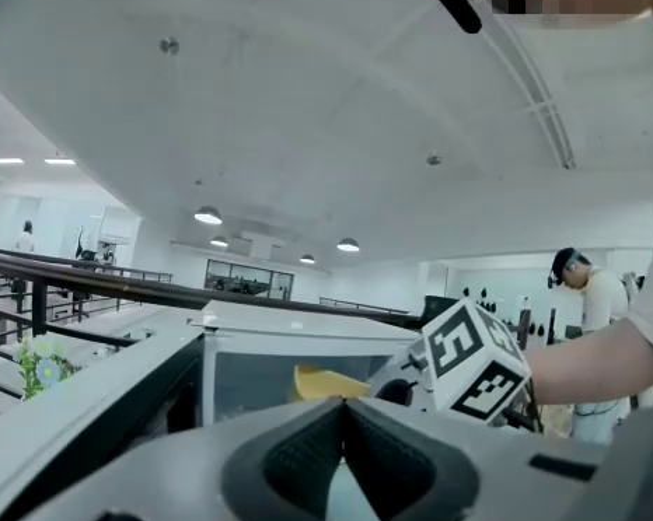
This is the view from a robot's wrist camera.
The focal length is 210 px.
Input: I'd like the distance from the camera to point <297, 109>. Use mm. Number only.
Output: 2672
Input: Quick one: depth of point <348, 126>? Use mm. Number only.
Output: 2873
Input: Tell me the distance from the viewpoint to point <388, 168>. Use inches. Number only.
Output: 142
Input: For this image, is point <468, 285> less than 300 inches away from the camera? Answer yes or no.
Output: Yes.
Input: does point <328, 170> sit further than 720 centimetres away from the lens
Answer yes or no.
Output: No.
